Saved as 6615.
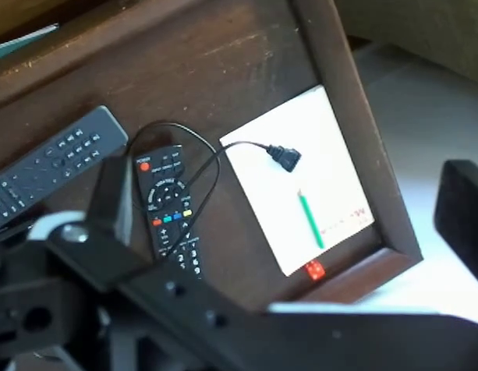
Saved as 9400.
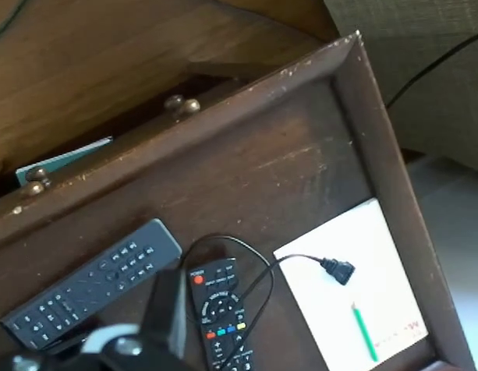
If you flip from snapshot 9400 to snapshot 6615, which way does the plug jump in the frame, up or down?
Up.

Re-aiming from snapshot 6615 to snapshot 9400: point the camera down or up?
Up.

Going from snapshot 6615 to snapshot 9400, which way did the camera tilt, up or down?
Up.

